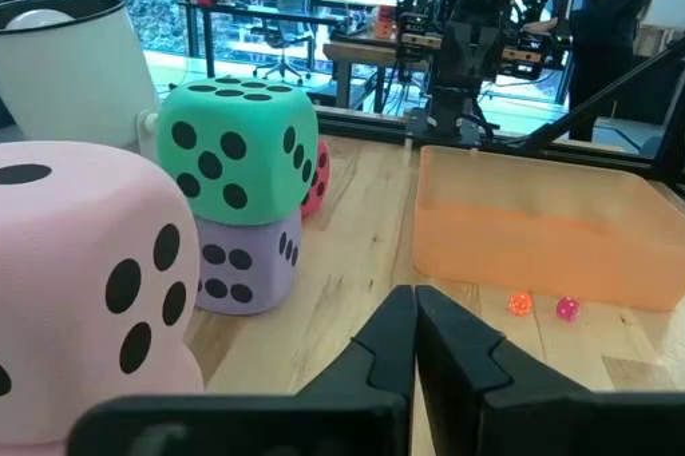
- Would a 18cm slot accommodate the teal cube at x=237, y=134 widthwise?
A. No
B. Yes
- B. Yes
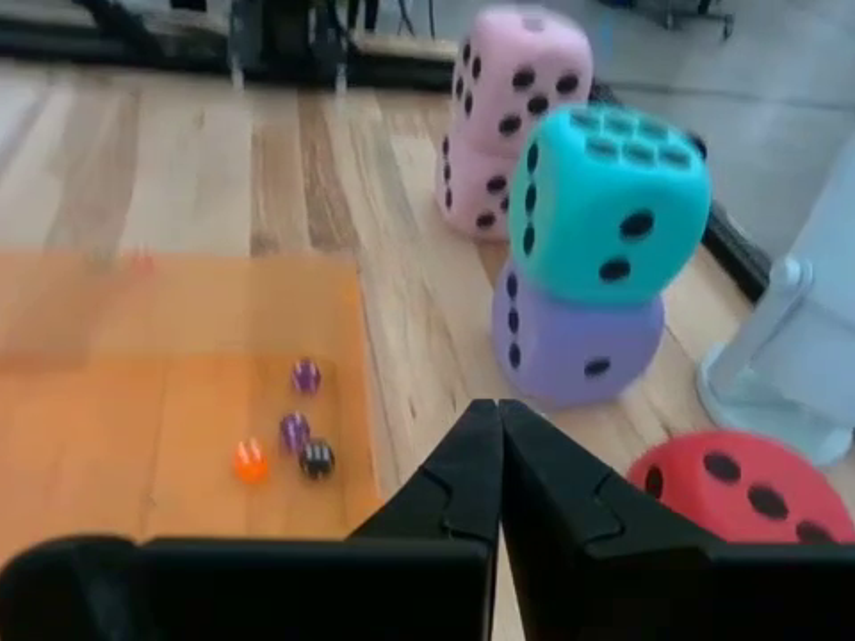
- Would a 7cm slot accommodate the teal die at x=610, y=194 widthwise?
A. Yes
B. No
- B. No
